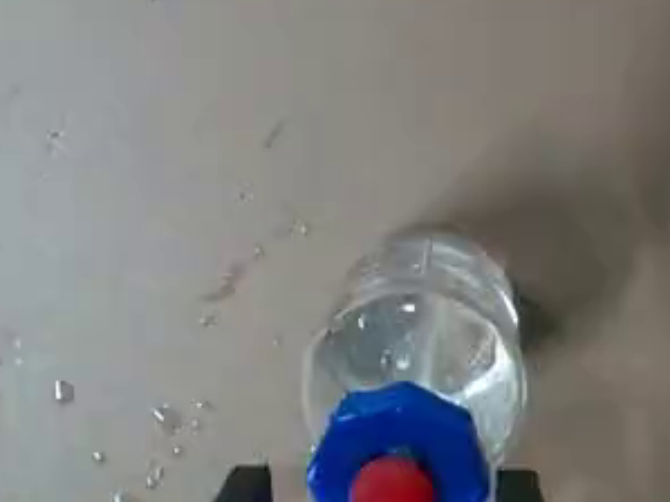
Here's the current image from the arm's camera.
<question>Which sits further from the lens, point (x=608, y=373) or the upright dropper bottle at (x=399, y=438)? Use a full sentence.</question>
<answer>Out of the upright dropper bottle at (x=399, y=438) and point (x=608, y=373), the one further from the camera is point (x=608, y=373).</answer>
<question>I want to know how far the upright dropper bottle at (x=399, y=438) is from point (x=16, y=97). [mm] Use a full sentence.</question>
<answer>The upright dropper bottle at (x=399, y=438) and point (x=16, y=97) sit about 172 millimetres from each other.</answer>
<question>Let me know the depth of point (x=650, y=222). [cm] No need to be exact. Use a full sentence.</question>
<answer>The range from the camera to point (x=650, y=222) is 26 centimetres.</answer>
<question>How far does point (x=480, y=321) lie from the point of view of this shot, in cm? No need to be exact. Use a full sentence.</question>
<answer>Along the camera's viewing axis, point (x=480, y=321) is 21 centimetres out.</answer>
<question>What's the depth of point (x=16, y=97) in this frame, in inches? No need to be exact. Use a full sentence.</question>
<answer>In camera coordinates, point (x=16, y=97) has a depth of 11 inches.</answer>
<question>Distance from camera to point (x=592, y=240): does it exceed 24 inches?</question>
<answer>no</answer>
